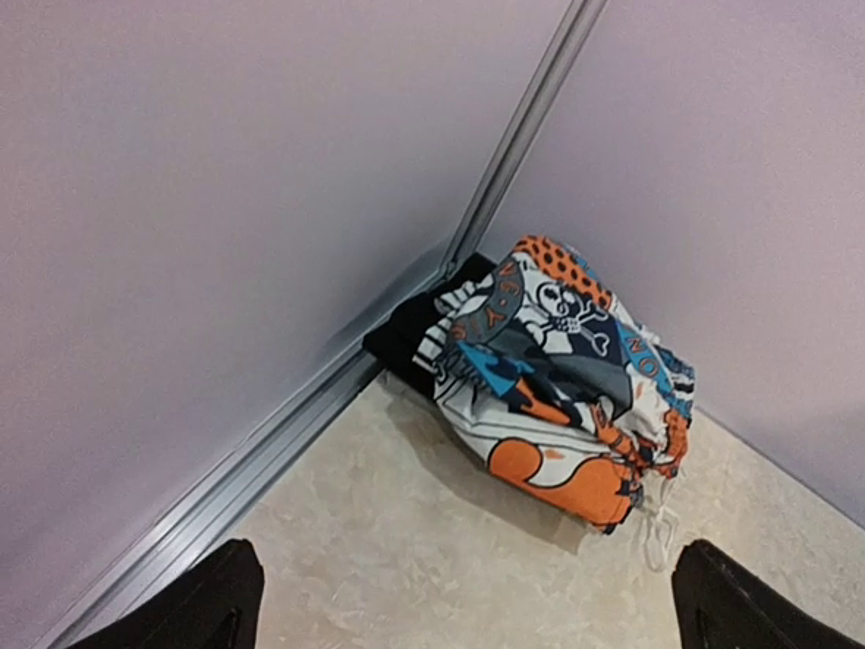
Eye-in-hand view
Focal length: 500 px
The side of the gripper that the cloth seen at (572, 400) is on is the right.
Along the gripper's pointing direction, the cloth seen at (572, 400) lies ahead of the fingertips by 27.4 cm.
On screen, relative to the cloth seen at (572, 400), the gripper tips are lower.
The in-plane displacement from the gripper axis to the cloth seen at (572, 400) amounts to 8.6 cm to the right and 14.2 cm down.
